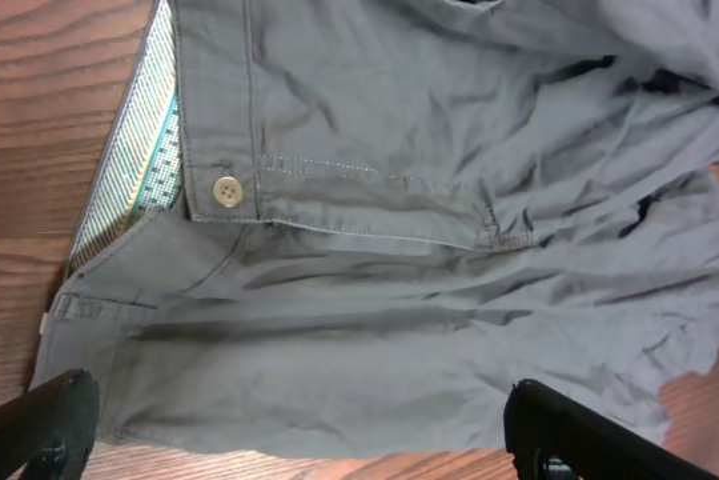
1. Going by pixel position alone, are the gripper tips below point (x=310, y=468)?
No.
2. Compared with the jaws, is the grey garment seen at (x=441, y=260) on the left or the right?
Right.
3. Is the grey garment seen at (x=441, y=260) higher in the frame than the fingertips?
Yes.
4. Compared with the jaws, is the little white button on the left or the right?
Left.
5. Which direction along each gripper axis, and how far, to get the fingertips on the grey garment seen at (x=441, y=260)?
8.7 cm right, then 6.1 cm down, then 17.4 cm forward.
